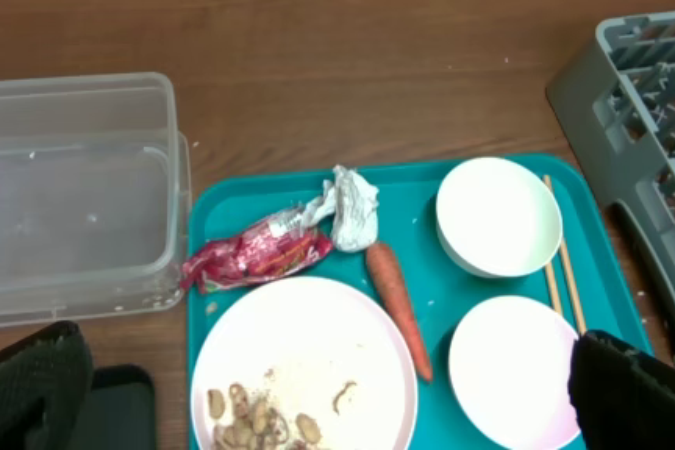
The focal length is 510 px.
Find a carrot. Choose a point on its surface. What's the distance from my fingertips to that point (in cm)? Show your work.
Where the fingertips would meet: at (326, 350), depth ≈ 9.5 cm
Carrot: at (380, 257), depth ≈ 46.9 cm
Forward = object depth - fingertip depth = 46.9 - 9.5 = 37.4 cm
Right of the fingertips ≈ 4.6 cm
Down from the fingertips ≈ 4.6 cm
Total distance = √(forward² + right² + down²) = √(37.4² + 4.6² + 4.6²) = 38.0 cm
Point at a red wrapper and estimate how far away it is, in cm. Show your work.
Position in the image: (247, 260)
Edge pixels: (182, 287), (315, 229)
Apparent span = √((315 - 182)² + (287 - 229)²) = 145 px
Physical span ≈ 13.0 cm
Depth = focal length · physical span / apparent span = 510 · 13.0 / 145 = 45.7 cm
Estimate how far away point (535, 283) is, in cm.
49.4
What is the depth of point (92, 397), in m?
0.421
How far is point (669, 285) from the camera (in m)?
0.468
